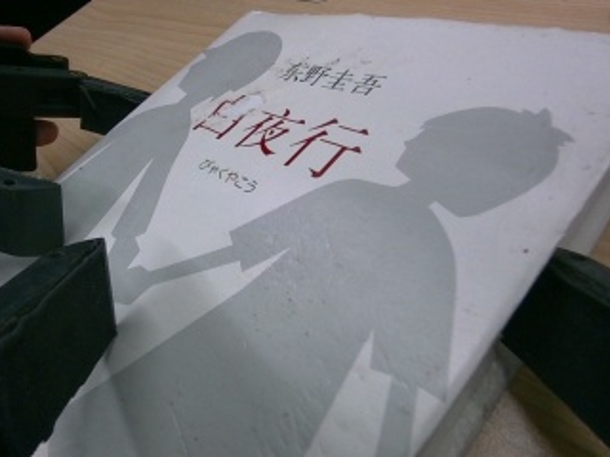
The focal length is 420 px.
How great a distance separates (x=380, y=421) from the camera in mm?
66

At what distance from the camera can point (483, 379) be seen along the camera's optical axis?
0.319 feet

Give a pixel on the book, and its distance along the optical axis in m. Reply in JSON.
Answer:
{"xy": [365, 237], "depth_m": 0.086}

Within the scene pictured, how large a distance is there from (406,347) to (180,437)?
1.72 inches

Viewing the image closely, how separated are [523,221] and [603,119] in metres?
0.030

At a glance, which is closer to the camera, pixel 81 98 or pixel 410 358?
pixel 410 358

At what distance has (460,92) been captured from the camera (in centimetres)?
10.3

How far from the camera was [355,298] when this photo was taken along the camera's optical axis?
0.260 ft

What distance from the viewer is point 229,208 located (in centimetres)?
10.4

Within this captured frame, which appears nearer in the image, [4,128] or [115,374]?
[115,374]

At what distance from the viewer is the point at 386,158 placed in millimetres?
98

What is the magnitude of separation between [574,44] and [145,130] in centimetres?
12.6

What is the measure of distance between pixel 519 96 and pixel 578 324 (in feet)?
0.176

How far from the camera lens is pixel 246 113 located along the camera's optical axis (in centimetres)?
12.8

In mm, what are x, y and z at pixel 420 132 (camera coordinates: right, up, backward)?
(27, 23, -100)

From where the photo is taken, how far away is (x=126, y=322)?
8.4 cm

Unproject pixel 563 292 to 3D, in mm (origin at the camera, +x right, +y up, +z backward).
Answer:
(42, -10, -70)

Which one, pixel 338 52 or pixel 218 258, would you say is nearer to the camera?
pixel 218 258
